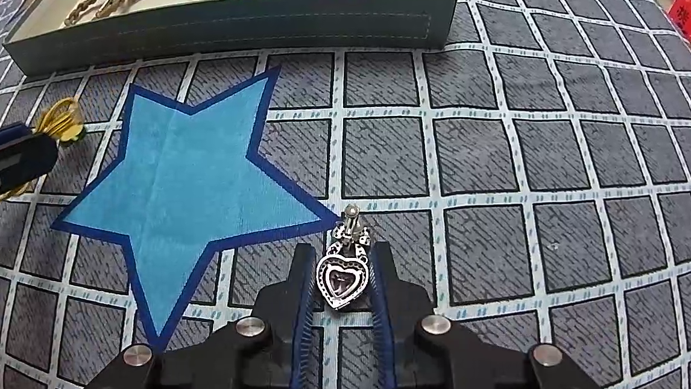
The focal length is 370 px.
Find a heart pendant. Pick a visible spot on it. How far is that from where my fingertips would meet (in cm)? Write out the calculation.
Where the fingertips would meet: pixel (342, 265), depth ~ 12.9 cm
Heart pendant: pixel (342, 279), depth ~ 12.4 cm
Forward = object depth - fingertip depth = 12.4 - 12.9 = -0.5 cm
Right of the fingertips ~ 0.0 cm
Down from the fingertips ~ 0.3 cm
Straight-line distance = sqrt(forward**2 + right**2 + down**2) = sqrt((-0.5)**2 + 0.0**2 + 0.3**2) = 0.6 cm
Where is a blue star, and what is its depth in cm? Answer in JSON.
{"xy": [192, 173], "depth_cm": 14.9}
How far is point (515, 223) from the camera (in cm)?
13.2
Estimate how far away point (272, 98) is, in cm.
16.6
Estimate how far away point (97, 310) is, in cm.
11.9
